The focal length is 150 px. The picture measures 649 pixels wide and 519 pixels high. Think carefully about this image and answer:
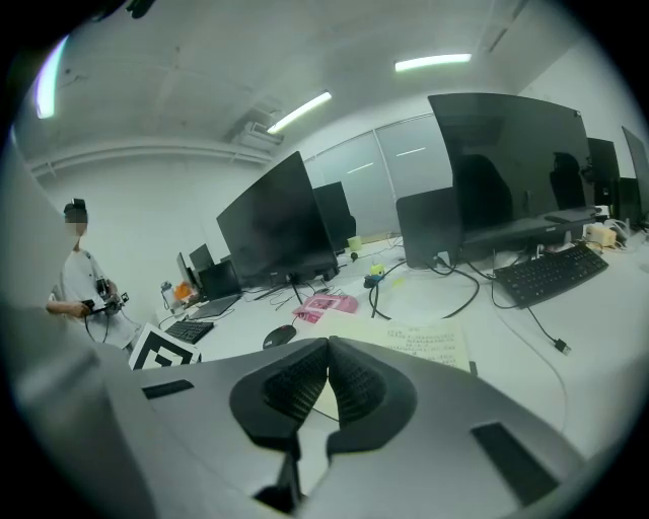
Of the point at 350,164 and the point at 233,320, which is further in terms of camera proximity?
the point at 350,164

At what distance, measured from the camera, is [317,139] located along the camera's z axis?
8.935 ft

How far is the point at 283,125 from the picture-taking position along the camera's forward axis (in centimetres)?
213.2

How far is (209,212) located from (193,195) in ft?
1.39

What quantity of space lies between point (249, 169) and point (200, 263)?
2.67 metres

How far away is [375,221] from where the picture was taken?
2.92 metres

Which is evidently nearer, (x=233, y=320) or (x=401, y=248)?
(x=233, y=320)

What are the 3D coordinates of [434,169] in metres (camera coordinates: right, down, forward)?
(1.910, -1.613, 2.166)

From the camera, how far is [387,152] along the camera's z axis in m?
2.39

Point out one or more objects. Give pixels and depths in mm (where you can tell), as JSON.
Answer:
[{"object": "notebook", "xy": [430, 340], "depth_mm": 219}, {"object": "person", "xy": [86, 289]}]

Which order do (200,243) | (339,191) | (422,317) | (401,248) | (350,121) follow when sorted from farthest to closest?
(350,121) > (200,243) > (339,191) > (401,248) > (422,317)

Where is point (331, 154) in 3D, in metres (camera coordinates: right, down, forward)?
(0.091, -2.152, 2.759)

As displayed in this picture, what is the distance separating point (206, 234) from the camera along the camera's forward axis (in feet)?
7.29

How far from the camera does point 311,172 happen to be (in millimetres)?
3030

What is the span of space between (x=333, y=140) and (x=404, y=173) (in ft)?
5.07

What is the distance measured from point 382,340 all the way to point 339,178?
3.18 meters

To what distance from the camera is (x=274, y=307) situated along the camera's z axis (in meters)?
0.58

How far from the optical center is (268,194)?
0.50 metres
